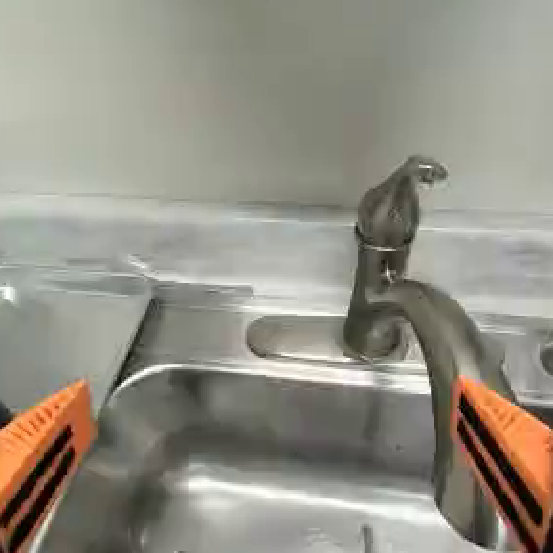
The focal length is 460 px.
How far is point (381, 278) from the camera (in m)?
0.372
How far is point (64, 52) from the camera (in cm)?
41.0
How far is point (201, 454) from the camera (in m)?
0.590
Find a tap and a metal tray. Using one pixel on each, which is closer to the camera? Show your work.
Tap: pixel (389, 301), depth ≈ 32.2 cm
Metal tray: pixel (35, 330), depth ≈ 53.5 cm
Comparison: 32.2 < 53.5
Answer: tap
